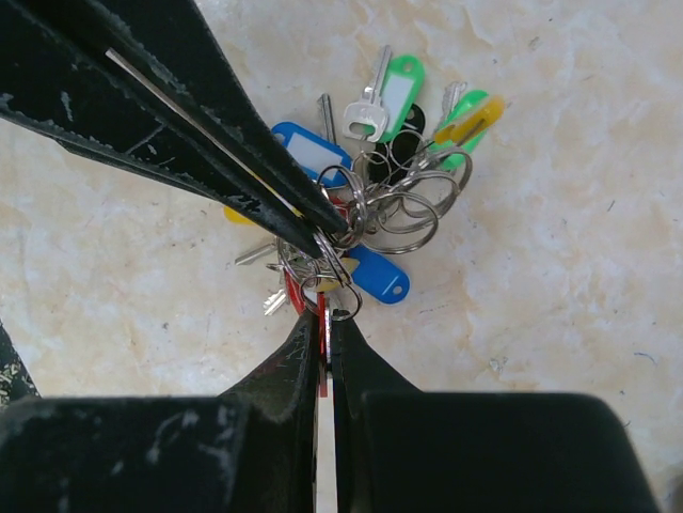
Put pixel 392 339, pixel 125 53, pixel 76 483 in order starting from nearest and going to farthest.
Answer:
pixel 76 483, pixel 125 53, pixel 392 339

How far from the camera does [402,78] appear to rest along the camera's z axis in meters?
0.23

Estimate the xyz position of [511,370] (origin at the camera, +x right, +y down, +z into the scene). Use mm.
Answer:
(108, 70, 264)

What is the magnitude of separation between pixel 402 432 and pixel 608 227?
273mm

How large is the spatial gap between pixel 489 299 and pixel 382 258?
2.96 inches

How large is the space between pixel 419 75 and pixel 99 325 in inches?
9.01

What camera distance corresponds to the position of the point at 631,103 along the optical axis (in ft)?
0.79

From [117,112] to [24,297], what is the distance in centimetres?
22.3

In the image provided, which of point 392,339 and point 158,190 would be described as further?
point 392,339

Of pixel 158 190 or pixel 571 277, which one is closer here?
pixel 158 190

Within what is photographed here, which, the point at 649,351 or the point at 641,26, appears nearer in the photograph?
the point at 641,26

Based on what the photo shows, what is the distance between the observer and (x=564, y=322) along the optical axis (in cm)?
26.1

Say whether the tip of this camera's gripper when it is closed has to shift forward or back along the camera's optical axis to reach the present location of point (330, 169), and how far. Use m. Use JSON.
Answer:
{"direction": "forward", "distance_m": 0.049}

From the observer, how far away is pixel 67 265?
234 millimetres

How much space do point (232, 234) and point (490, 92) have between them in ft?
0.55

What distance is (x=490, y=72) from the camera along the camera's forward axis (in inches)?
9.13

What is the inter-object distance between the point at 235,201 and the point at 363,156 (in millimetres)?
152

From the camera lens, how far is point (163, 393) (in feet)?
0.82

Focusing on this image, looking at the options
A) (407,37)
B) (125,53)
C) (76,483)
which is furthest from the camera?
(407,37)

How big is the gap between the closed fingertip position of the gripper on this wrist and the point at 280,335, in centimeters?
10.8

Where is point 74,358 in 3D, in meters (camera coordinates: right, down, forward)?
(-0.157, 0.058, 0.243)

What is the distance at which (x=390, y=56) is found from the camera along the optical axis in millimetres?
227

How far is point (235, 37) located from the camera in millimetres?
220

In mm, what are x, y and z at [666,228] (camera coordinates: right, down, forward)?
(201, -20, 255)

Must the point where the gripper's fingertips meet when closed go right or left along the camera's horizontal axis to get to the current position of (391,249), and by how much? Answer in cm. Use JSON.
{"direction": "right", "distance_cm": 3.1}

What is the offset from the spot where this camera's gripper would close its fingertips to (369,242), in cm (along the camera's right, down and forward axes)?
(2.0, -3.0, 9.0)

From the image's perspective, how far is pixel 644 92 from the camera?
0.24m
